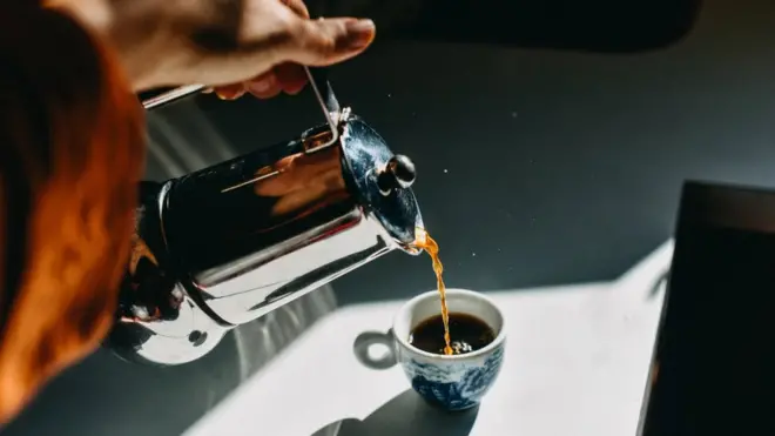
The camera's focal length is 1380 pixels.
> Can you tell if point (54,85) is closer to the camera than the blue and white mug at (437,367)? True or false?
true
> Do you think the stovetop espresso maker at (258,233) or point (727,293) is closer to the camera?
Looks like the stovetop espresso maker at (258,233).
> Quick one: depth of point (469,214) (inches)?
38.1 inches from the camera.
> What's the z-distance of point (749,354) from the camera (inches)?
30.7 inches from the camera.
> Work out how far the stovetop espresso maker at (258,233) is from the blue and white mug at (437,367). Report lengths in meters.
About 0.152 meters apart.
